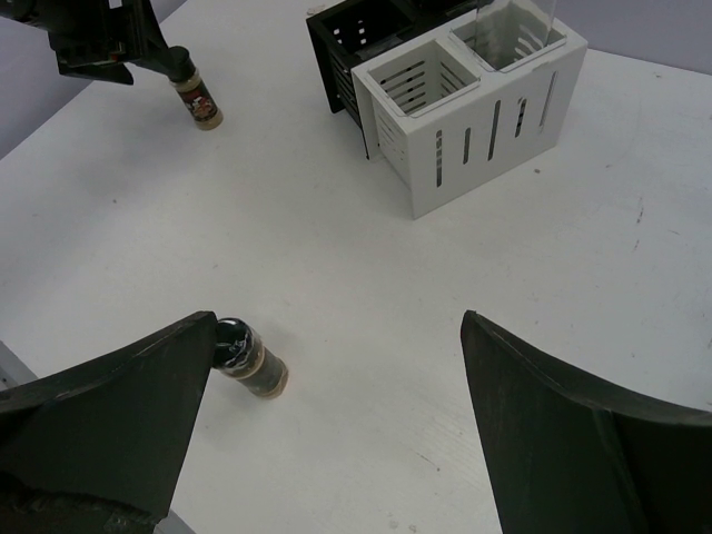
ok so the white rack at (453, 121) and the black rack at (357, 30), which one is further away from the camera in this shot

black rack

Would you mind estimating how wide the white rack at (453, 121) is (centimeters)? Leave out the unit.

16.1

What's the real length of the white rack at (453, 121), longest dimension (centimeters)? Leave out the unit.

24.1

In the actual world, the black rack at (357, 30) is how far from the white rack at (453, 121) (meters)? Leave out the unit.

0.199

